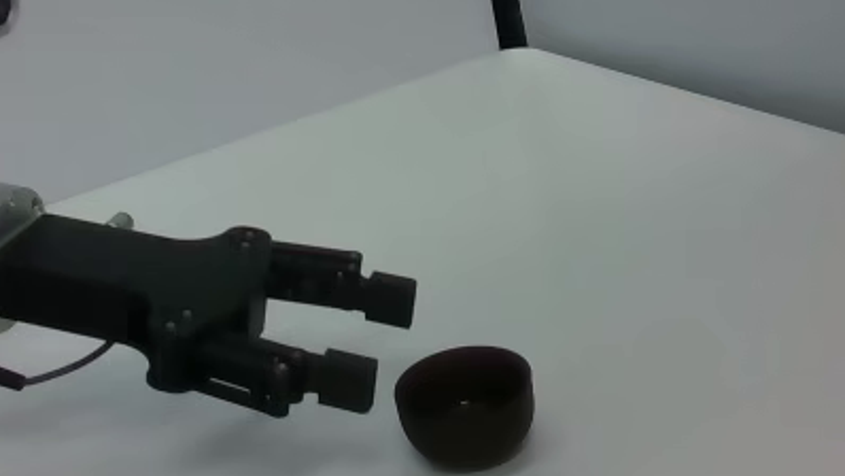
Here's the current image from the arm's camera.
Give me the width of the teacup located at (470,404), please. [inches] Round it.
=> 2 inches
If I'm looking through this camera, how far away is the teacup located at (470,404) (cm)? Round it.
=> 50 centimeters
